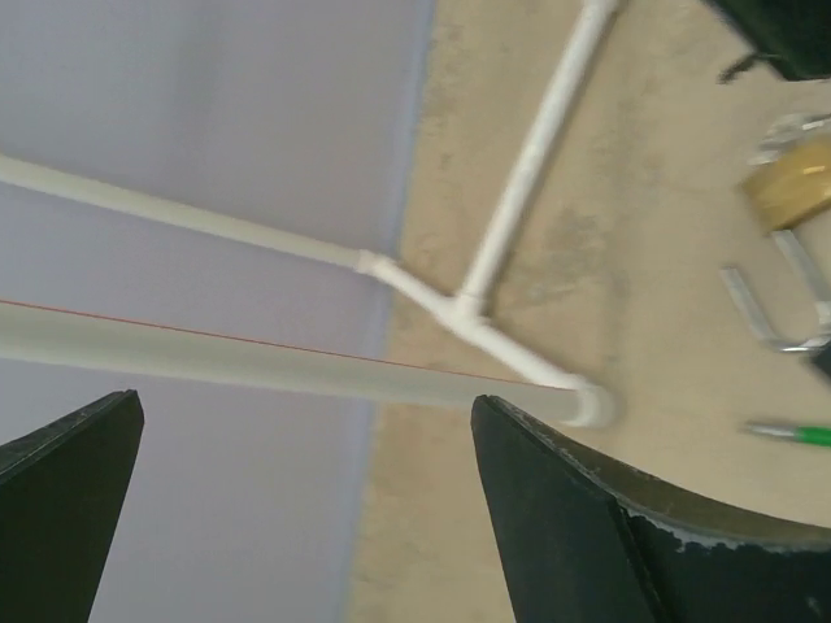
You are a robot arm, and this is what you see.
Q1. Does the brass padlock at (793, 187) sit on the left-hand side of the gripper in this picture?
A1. No.

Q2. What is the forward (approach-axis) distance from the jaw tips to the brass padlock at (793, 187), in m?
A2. 0.230 meters.

